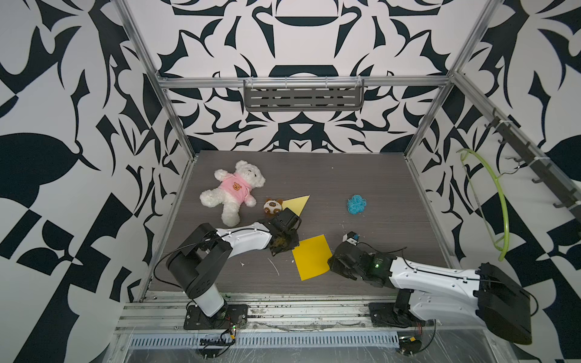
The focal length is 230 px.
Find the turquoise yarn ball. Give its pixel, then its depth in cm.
(356, 205), 99.9 cm
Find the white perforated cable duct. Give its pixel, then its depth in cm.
(287, 339), 71.7 cm
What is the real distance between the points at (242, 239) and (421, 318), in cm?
53.3
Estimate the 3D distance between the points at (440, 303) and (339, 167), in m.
0.741
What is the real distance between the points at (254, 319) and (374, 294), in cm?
41.9
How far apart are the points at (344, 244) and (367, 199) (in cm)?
40.6
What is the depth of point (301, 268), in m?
0.853
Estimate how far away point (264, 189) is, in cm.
108.7
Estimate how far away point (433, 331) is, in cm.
72.9
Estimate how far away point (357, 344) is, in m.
0.712
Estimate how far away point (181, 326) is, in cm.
73.9
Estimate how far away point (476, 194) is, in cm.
78.8
